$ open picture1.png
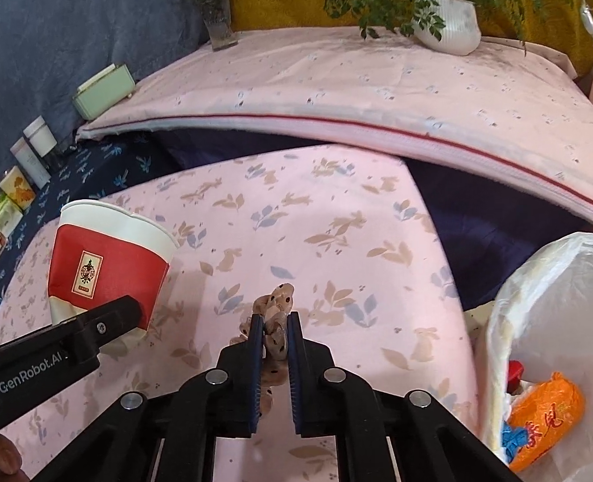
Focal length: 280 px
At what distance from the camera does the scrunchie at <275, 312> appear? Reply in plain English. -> Estimated at 127 millimetres.
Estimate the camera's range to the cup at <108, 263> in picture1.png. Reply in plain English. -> Approximately 132 millimetres.
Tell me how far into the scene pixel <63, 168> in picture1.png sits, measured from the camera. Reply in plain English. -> Around 626 millimetres.
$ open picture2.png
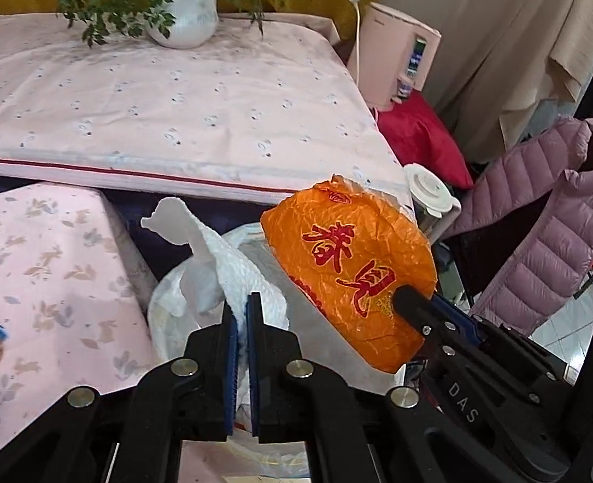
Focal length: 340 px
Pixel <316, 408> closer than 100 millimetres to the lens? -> yep
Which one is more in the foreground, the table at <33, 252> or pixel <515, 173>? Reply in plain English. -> Closer: the table at <33, 252>
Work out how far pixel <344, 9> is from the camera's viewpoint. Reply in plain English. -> Its depth is about 740 millimetres.
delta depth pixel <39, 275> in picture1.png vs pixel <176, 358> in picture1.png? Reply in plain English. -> It's 110 millimetres deeper.
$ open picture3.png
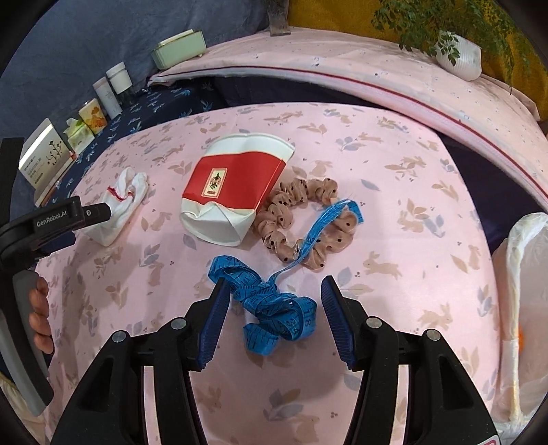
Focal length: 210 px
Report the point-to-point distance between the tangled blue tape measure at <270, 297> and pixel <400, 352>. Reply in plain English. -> approx 76 millimetres
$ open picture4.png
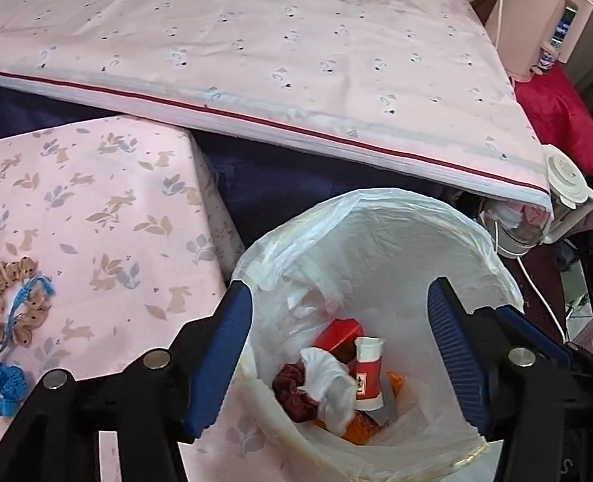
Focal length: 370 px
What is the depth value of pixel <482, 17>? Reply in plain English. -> Close to 651 millimetres.
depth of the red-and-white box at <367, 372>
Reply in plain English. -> Roughly 445 millimetres from the viewpoint.
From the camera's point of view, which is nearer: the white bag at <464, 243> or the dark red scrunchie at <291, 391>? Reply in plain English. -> I'd say the white bag.
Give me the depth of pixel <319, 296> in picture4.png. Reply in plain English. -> Approximately 421 millimetres.
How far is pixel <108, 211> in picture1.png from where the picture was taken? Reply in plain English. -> About 139 millimetres from the camera.
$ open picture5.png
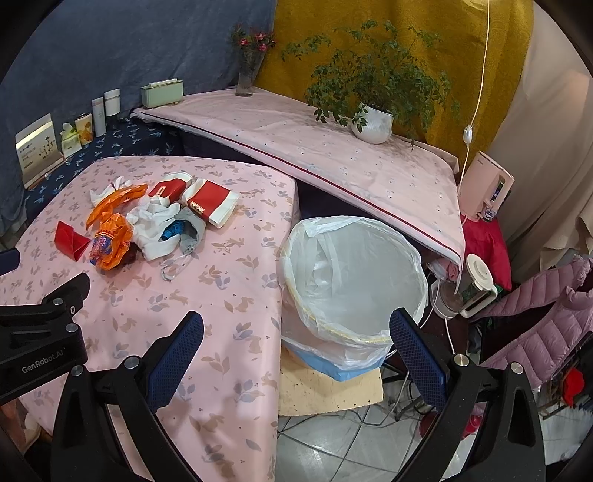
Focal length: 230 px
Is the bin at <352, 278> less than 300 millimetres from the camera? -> nope
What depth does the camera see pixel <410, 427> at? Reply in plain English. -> The depth is 740 millimetres.
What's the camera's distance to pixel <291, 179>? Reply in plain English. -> Roughly 537 millimetres from the viewpoint.
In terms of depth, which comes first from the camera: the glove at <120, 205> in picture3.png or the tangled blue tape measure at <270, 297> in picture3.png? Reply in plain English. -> It's the tangled blue tape measure.
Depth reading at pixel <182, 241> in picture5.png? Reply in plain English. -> Roughly 330 millimetres.
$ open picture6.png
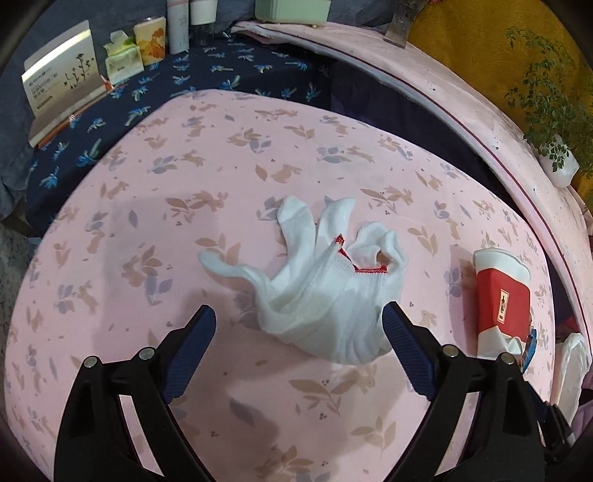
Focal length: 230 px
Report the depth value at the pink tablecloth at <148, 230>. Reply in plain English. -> Around 148 millimetres.
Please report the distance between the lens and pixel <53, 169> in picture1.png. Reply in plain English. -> The camera is 635 millimetres from pixel <53, 169> in picture1.png.
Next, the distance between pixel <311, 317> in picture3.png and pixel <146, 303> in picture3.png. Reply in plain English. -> About 129 millimetres.
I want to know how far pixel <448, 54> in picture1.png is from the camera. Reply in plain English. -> About 416 millimetres from the camera.
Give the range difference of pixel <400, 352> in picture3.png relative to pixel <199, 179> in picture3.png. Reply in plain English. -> About -104 millimetres.
